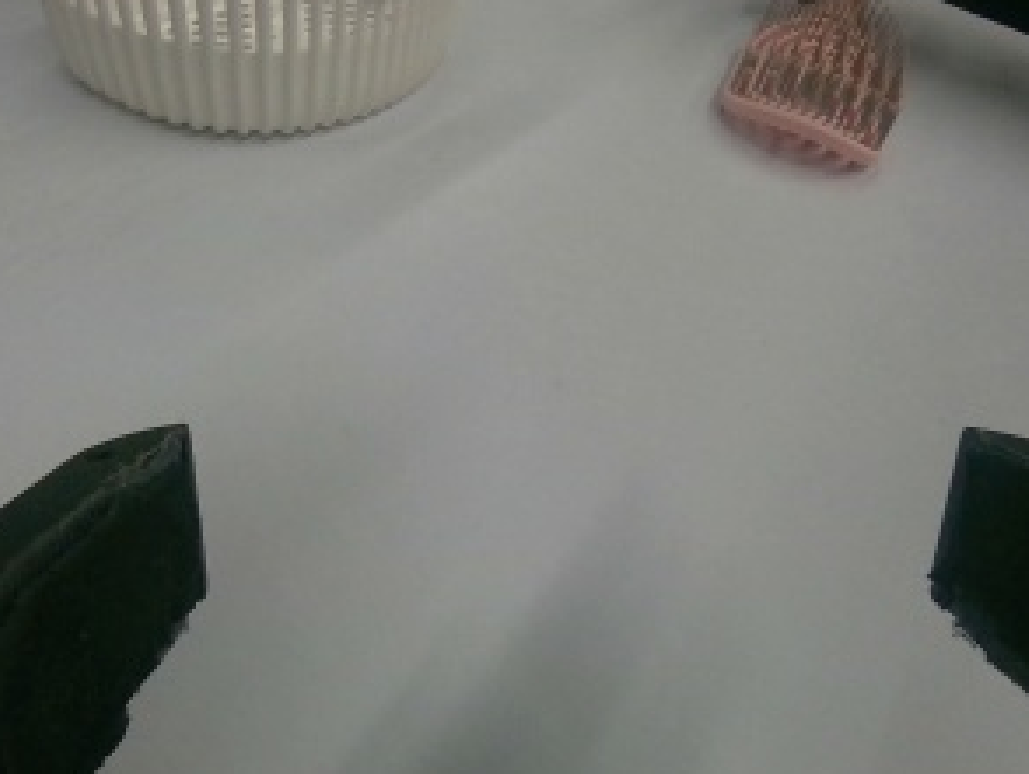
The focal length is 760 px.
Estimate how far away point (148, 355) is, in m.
0.19
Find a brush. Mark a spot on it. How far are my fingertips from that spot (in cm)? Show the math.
Where the fingertips would meet: pixel (565, 453), depth ≈ 11.4 cm
Brush: pixel (810, 71), depth ≈ 32.5 cm
Ahead = object depth - fingertip depth = 32.5 - 11.4 = 21.1 cm
Right of the fingertips ≈ 12.4 cm
Down from the fingertips ≈ -15.0 cm
Total distance = sqrt(ahead^2 + right^2 + down^2) = sqrt(21.1^2 + 12.4^2 + (-15.0)^2) = 28.7 cm
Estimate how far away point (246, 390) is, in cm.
18.9
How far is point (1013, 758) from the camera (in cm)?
16.6
